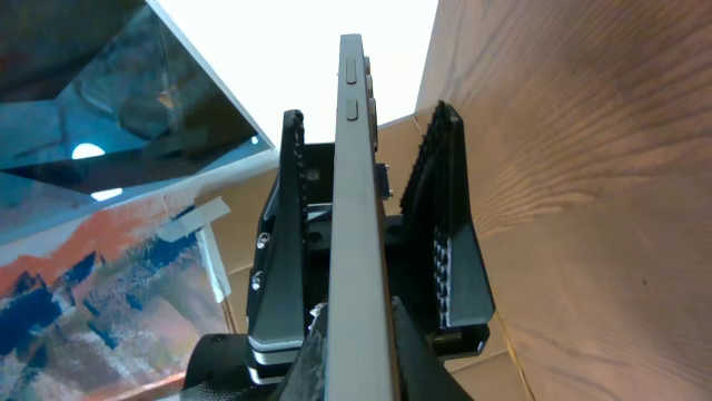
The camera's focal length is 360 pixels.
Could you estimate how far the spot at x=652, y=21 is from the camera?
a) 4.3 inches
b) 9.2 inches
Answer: b
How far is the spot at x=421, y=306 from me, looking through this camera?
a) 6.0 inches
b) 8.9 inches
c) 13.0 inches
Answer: a
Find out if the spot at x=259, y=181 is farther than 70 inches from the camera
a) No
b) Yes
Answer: a
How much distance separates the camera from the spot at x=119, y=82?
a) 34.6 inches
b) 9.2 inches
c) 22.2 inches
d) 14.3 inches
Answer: c
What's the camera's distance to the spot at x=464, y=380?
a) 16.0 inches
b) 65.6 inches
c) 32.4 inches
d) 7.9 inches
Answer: c
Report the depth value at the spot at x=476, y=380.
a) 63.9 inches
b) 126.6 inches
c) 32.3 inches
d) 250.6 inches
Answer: c
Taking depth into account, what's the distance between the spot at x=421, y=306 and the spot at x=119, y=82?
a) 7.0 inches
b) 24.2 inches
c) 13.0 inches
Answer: b
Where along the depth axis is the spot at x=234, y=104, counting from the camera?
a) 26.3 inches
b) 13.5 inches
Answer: a
